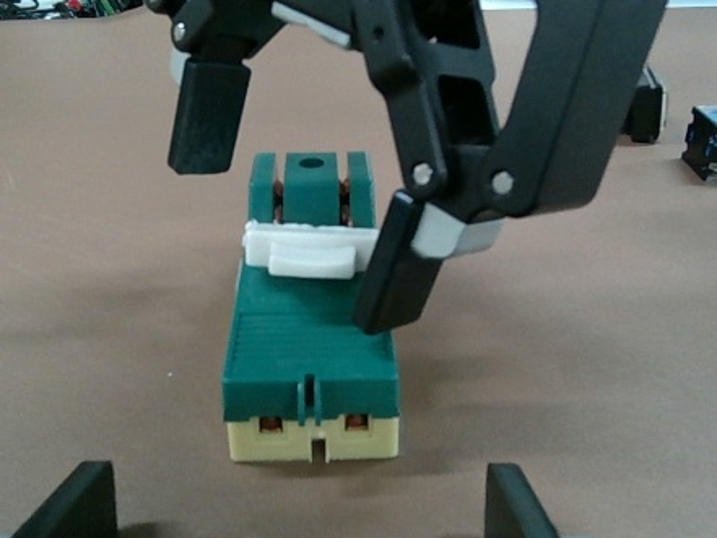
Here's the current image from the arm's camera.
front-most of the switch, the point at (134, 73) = The switch.
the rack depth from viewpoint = Rack not found.
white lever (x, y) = (306, 251)
